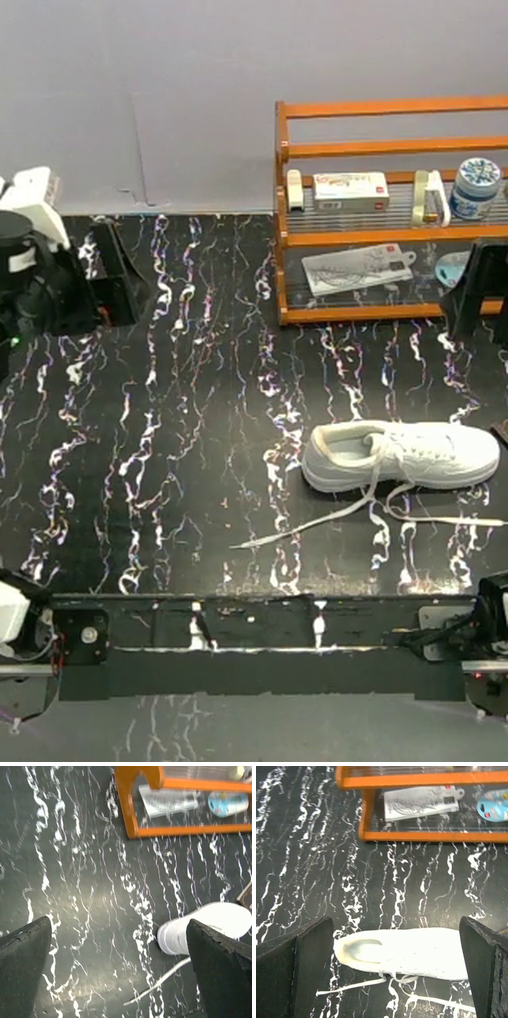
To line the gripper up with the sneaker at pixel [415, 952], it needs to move 2.5 cm to the right.
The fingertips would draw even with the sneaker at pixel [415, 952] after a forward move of 9.6 cm.
